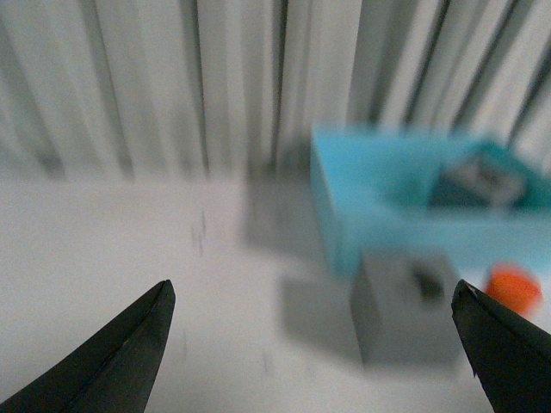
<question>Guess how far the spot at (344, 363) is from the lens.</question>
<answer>Around 34 cm.</answer>
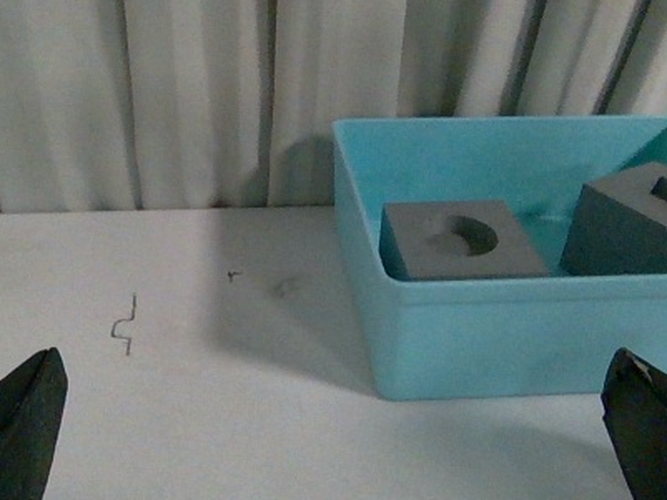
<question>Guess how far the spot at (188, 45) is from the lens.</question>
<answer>Around 52 cm.</answer>
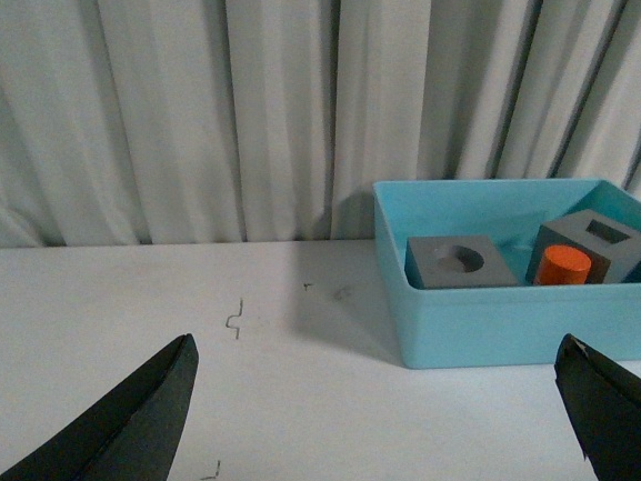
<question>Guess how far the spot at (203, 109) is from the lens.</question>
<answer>Around 53 cm.</answer>
